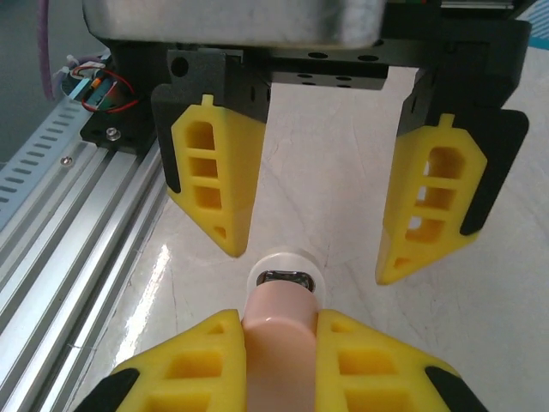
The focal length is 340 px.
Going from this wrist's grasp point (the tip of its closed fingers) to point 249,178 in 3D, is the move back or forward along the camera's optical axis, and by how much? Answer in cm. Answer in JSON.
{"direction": "forward", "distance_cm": 4.6}

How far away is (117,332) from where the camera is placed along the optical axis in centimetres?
24.2

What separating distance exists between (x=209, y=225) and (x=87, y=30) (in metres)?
0.453

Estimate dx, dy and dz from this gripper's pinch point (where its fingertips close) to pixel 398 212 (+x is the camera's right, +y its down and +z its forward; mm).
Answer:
(40, -33, 16)

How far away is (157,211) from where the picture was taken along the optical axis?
0.990 ft

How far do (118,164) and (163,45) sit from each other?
126 millimetres

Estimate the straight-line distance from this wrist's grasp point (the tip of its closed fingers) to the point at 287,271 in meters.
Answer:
0.025

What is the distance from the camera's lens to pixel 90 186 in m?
0.310

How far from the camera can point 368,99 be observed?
0.407 m

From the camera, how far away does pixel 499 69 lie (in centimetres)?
8.5

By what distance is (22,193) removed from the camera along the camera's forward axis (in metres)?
0.300

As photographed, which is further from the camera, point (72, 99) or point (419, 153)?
point (72, 99)

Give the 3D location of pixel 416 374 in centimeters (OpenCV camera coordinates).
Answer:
(2.6, 3.0, 6.0)

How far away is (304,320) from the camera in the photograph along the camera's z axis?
0.272ft

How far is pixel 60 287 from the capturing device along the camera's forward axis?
256 mm

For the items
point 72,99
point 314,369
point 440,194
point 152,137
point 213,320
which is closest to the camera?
point 314,369

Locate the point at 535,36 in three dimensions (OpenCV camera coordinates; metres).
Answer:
(0.433, -0.279, 0.547)

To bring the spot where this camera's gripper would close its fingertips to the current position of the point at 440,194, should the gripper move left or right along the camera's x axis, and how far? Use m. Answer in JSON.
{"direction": "right", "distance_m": 0.052}

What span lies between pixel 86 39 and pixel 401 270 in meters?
0.487

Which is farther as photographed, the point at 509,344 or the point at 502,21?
the point at 509,344

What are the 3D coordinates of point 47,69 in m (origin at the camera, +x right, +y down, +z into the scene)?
(-0.191, -0.118, 0.286)

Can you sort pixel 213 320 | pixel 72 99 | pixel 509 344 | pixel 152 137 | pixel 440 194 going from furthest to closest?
pixel 72 99, pixel 152 137, pixel 509 344, pixel 440 194, pixel 213 320

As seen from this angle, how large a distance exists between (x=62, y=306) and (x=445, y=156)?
0.269m

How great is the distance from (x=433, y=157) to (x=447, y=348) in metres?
0.207

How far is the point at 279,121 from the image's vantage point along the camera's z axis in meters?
0.374

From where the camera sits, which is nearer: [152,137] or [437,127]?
[437,127]

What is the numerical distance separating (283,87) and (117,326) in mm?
309
